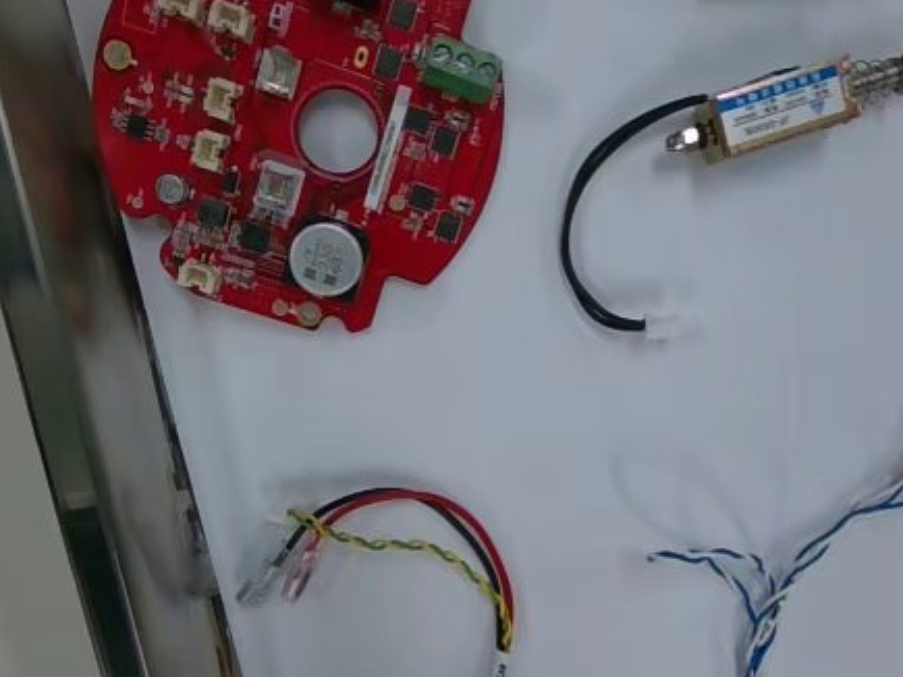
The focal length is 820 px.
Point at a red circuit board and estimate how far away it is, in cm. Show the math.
Pixel: (302, 111)
Edge pixels: (98, 38), (496, 171)
Apparent size = sqrt((496 - 98)**2 + (171 - 38)**2) = 420 px
Physical size ~ 9.2 cm
Distance from the camera = focal length * physical size / apparent size = 820 * 9.2 / 420 = 18.0 cm
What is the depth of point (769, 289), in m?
0.20
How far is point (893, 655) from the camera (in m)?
0.22
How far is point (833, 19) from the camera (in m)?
0.18
